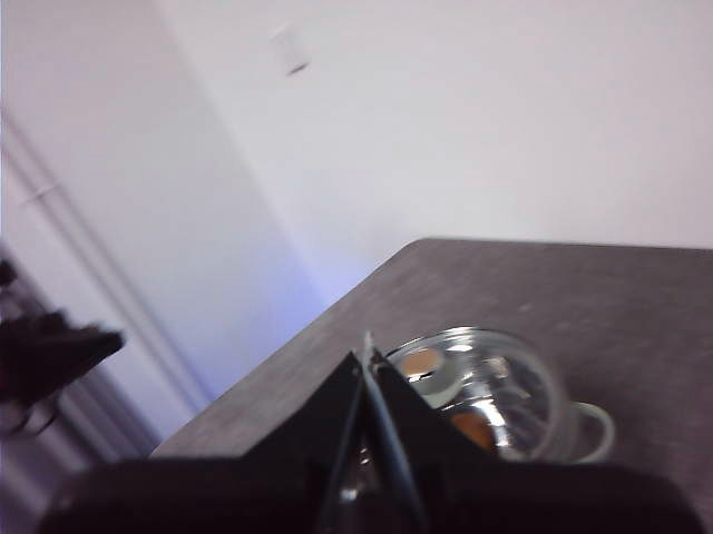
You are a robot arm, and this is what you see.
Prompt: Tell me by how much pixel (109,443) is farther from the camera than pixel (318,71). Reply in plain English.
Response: Something like 0.32 m.

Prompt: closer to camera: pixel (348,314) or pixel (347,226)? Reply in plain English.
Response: I'd say pixel (348,314).

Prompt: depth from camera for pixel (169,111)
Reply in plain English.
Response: Looks like 1.43 m.

